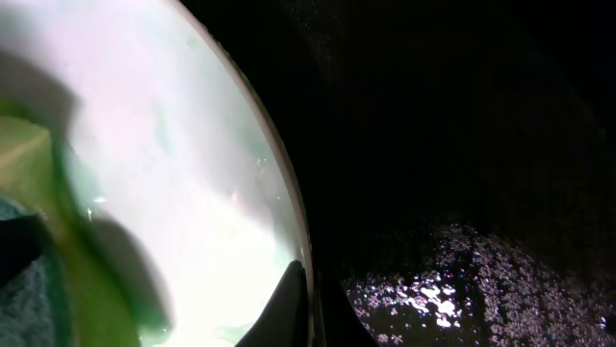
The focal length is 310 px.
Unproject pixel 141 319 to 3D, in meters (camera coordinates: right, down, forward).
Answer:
(-0.066, 0.059, 0.124)

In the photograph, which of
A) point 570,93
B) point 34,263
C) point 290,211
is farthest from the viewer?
point 34,263

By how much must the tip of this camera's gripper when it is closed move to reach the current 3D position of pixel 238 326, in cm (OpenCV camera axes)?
(-2.4, 2.0, 1.6)

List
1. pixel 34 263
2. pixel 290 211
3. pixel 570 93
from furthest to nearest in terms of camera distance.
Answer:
pixel 34 263
pixel 290 211
pixel 570 93

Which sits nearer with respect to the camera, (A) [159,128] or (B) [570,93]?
(B) [570,93]

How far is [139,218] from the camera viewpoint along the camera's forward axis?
0.12m

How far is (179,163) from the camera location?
0.10 meters

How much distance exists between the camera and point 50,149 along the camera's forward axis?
0.12 metres

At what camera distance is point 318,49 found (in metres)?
0.08

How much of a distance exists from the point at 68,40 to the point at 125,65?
0.02 meters

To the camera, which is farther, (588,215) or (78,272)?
(78,272)

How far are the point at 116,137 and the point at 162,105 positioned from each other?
2.5 centimetres

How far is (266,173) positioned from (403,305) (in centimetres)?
5.7

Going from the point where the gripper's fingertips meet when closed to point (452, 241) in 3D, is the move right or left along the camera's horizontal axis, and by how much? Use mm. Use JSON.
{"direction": "right", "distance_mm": 40}

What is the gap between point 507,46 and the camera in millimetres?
68

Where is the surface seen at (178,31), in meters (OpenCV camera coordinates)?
(-0.036, -0.040, 0.089)

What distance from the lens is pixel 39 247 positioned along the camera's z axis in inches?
4.46

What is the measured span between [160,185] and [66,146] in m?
0.04

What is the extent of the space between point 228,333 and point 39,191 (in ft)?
0.29

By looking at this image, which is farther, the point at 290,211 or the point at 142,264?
the point at 142,264

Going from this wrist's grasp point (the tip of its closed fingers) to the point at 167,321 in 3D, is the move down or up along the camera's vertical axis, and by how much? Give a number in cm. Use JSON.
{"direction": "down", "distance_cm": 2.4}

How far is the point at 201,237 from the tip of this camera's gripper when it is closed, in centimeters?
3.9

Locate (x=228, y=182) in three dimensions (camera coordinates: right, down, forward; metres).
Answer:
(-0.024, 0.003, 0.097)

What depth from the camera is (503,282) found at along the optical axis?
8.3cm

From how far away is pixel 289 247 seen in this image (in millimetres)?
94

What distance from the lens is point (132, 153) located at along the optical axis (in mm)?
108

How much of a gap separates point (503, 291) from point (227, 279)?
83 millimetres
